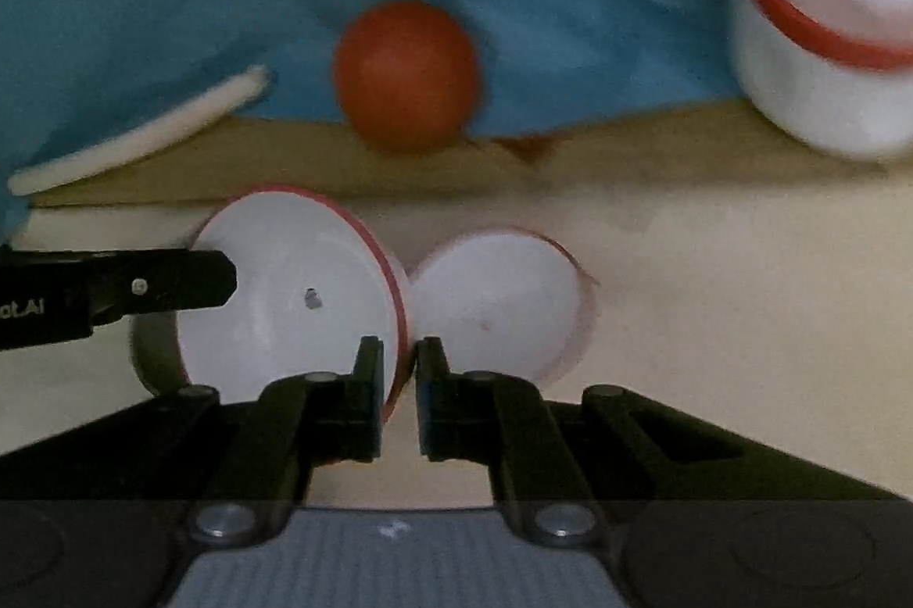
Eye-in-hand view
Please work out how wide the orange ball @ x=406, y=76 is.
67 millimeters
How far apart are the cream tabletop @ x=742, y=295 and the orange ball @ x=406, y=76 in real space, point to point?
184 millimeters
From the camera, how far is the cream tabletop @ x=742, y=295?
235 millimeters
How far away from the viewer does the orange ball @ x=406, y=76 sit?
245 millimeters
